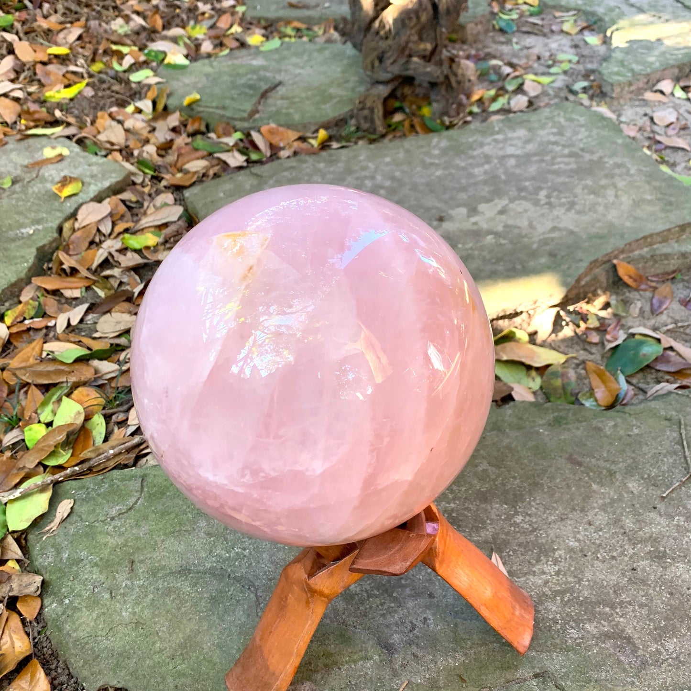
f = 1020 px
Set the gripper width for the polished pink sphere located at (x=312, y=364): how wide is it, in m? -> 0.202
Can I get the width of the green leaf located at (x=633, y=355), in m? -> 0.028
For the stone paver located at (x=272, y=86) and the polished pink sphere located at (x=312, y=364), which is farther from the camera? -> stone paver
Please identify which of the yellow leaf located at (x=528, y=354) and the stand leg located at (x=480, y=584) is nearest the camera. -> stand leg
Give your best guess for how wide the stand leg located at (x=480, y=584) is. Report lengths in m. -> 0.030
